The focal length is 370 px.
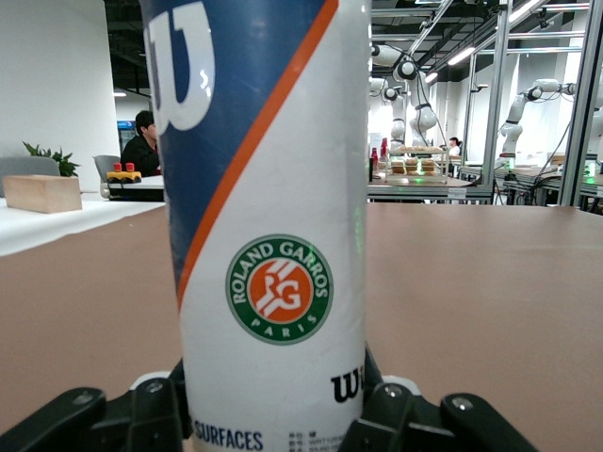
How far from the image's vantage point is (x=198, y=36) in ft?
0.299

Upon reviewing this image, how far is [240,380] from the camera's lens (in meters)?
0.111

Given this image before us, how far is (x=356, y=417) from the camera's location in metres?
0.124

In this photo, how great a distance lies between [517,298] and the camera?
40.6 cm

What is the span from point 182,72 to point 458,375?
10.51 inches

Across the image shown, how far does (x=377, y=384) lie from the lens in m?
0.123

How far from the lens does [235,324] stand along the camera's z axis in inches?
4.26

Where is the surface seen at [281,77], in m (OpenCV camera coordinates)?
(-0.006, -0.039, 0.093)

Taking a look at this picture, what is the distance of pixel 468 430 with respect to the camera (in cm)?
9.6

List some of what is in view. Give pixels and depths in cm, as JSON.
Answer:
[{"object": "brown table", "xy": [490, 293], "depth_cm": 41.8}, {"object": "tall tennis ball can", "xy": [268, 217], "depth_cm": 10.1}]

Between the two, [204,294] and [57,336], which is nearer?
[204,294]

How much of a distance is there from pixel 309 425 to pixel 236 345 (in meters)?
0.036

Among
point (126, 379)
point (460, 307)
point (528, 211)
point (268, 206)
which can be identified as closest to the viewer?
point (268, 206)

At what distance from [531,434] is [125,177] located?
6.420ft

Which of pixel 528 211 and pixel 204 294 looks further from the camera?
pixel 528 211

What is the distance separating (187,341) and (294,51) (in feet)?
0.303

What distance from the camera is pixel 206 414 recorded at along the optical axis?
0.116 meters

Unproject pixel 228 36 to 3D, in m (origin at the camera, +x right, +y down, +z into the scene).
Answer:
(-0.019, -0.048, 0.090)
